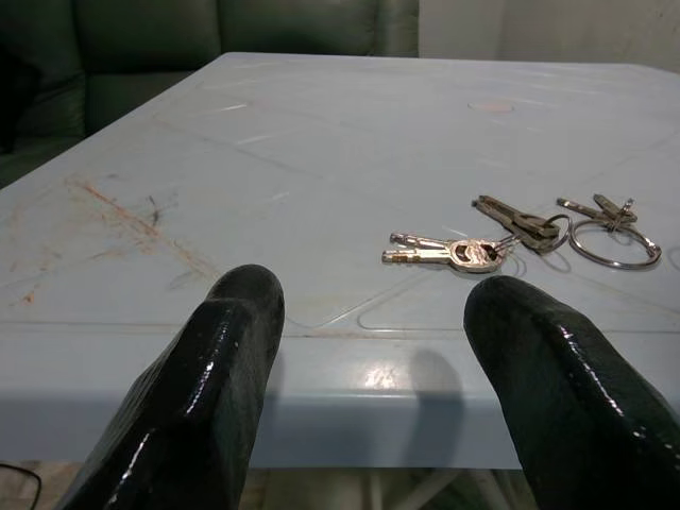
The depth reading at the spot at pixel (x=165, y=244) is 23.2 centimeters.
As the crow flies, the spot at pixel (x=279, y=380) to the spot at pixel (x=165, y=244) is 11.7 centimeters.
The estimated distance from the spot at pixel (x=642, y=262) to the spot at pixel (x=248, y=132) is 32.6 centimeters.
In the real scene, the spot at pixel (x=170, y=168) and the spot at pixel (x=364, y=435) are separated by 25.4 centimeters, point to point.
